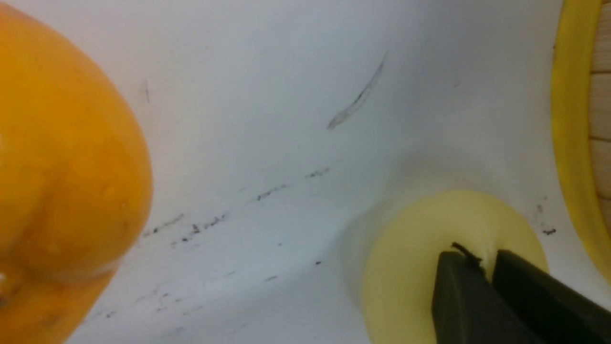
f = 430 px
Who's farther from the camera here, the surface at (149, 101) or the surface at (544, 312)?
=> surface at (149, 101)
Tell me if the surface at (122, 227) is farther away than the surface at (328, 230).
=> No.
What depth would a depth sensor at the camera report for the surface at (324, 127) in millimetres? A rough figure will do. Just the number.
=> 130
What is the distance between the camera and the surface at (566, 22) in millimetres? A rough figure will do. Just the number.
=> 128
Measure the surface at (122, 227) to the surface at (566, 22), straight line. I need it in millimetres. A rough figure will do. Just the number.
=> 133
